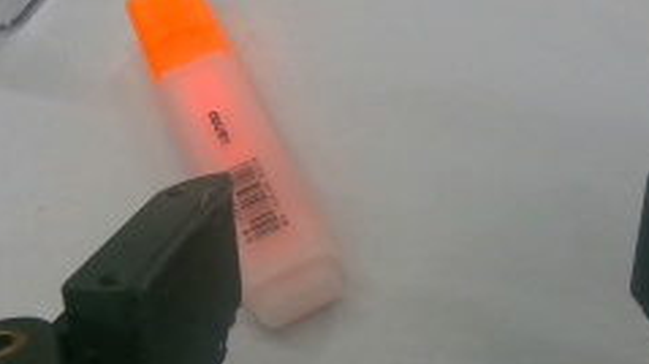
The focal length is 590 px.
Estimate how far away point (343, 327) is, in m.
0.14
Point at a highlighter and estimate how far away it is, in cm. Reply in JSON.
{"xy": [245, 158], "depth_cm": 15.0}
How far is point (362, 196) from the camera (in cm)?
16.0
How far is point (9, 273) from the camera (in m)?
0.16
